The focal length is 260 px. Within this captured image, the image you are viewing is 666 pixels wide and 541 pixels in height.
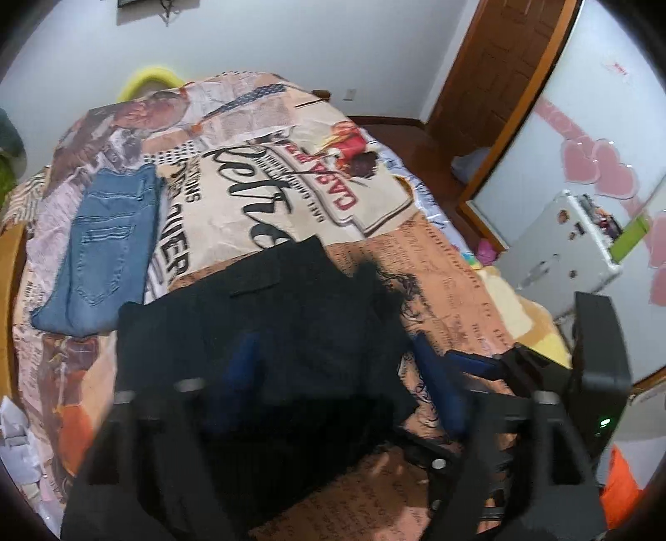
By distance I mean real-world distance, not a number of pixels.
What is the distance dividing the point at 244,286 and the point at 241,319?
3.2 cm

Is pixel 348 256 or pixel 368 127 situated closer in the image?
pixel 348 256

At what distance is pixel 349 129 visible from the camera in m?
0.472

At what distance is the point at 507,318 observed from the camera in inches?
12.30

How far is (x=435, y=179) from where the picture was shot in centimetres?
150.9

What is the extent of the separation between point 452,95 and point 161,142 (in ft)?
6.991

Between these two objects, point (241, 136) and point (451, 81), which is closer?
point (241, 136)

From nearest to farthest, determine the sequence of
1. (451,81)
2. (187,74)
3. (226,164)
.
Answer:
1. (226,164)
2. (187,74)
3. (451,81)

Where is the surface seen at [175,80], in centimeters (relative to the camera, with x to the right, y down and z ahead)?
(-78.7, -93.4, 82.3)

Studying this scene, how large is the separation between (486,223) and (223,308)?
1406 millimetres

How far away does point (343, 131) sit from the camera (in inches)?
18.54

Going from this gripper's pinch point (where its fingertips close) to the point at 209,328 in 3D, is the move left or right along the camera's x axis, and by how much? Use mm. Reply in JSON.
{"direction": "left", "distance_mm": 102}

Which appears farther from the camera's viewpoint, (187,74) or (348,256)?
(187,74)

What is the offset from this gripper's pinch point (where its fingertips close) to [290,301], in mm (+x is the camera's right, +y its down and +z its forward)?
(-36, -7, 82)

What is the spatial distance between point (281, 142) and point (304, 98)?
14.3 cm

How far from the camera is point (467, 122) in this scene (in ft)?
5.258

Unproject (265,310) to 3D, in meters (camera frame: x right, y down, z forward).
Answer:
(-0.057, 0.035, 0.206)

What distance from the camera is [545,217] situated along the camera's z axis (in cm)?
68.4

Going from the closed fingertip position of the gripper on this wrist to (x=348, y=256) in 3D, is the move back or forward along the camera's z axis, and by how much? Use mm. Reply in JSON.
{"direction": "forward", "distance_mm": 200}

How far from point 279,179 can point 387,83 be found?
5.854 feet

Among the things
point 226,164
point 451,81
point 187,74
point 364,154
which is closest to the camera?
point 226,164

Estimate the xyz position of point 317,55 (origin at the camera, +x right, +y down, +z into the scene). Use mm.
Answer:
(-100, -1256, 1128)

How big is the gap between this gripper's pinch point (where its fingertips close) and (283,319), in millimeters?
83

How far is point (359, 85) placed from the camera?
4.775ft

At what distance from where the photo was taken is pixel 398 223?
0.384 meters

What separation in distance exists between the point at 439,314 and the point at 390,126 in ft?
6.599

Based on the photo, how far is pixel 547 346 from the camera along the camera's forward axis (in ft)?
0.923
